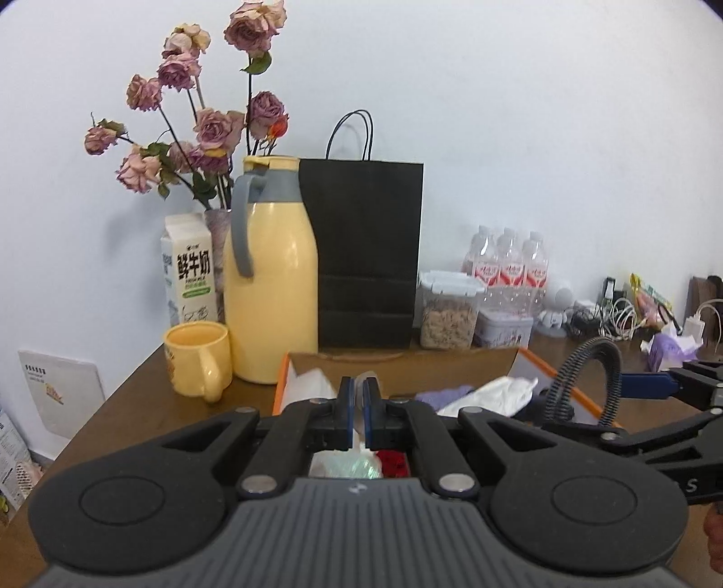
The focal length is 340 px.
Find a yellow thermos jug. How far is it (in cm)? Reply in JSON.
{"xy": [271, 289], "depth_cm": 43.1}
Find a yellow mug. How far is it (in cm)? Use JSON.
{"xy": [199, 357], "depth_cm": 39.1}
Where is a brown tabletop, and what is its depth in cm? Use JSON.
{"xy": [149, 407], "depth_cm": 37.3}
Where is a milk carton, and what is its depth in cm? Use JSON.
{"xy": [190, 271], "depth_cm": 49.6}
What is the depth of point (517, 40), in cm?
54.7
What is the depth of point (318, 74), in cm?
57.1
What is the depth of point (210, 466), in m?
0.061
